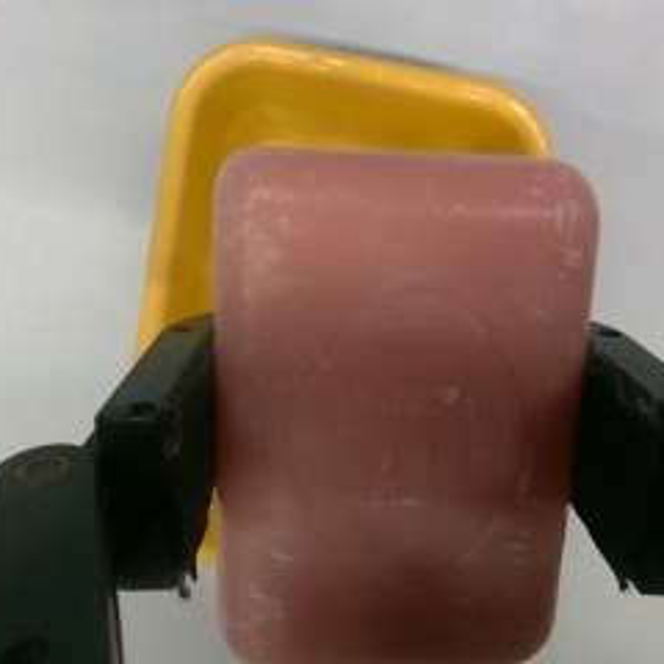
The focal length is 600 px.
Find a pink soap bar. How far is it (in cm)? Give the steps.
Position in the image: (405, 261)
Opposite edges: (219, 403), (576, 403)
Span in pixels = 576 − 219 = 357 px
Physical span ≈ 4.9 cm
Distance = focal length × physical span ÷ span in pixels = 600 × 4.9 ÷ 357 = 8.2 cm
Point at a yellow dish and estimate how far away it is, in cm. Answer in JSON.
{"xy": [275, 92], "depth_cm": 15.0}
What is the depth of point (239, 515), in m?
0.08
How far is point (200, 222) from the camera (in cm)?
15.4
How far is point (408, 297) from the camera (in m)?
0.08
